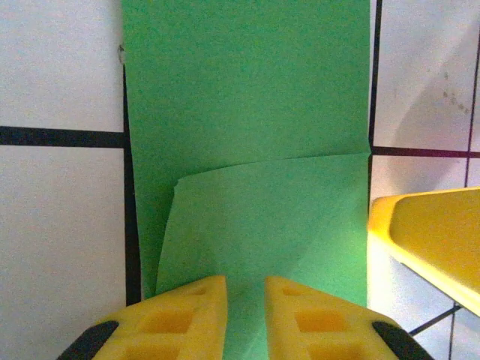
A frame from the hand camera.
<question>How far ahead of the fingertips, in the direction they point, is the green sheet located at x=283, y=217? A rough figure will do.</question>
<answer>2 cm</answer>
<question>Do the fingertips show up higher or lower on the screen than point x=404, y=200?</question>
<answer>Lower</answer>
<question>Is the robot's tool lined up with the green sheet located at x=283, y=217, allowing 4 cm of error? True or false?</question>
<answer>True</answer>
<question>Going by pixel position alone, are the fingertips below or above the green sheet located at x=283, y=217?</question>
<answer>Below</answer>
